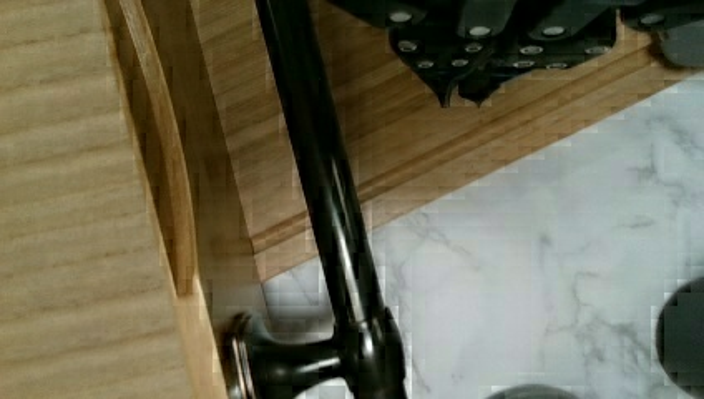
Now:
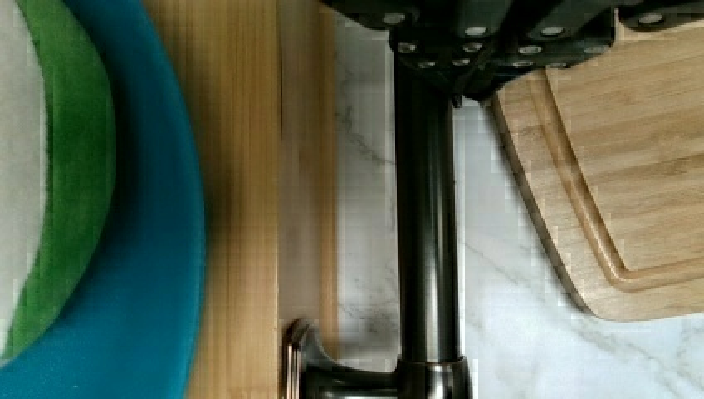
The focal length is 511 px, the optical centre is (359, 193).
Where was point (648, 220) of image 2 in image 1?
[124, 254]
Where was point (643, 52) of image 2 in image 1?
[86, 111]
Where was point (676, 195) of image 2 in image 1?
[143, 227]
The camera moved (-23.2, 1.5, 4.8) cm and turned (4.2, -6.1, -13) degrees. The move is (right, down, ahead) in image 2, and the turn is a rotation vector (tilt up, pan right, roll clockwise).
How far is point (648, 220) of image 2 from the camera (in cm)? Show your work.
Match in image 1: (124, 254)
Lens distortion: small
With the camera's turn undone = (124, 254) rotated by (-4.2, 6.1, 13) degrees = (174, 242)
Parallax in x = 174 - 648 = -474 px
Pixels from centre = 174 - 359 = -185 px
Depth = (focal length × move right - pixels from centre × move ahead) / parallax = (511 × (-23.2) - (-185) × 4.8) / (-474) = (-11855.2 - (-888)) / (-474) = -10967.2 / (-474) = 23.1 cm
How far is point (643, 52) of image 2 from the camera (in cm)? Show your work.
Match in image 1: (86, 111)
Lens distortion: small
With the camera's turn undone = (86, 111) rotated by (-4.2, 6.1, 13) degrees = (174, 102)
Parallax in x = 174 - 643 = -469 px
Pixels from centre = 174 - 359 = -185 px
Depth = (focal length × move right - pixels from centre × move ahead) / parallax = (511 × (-23.2) - (-185) × 4.8) / (-469) = (-11855.2 - (-888)) / (-469) = -10967.2 / (-469) = 23.4 cm
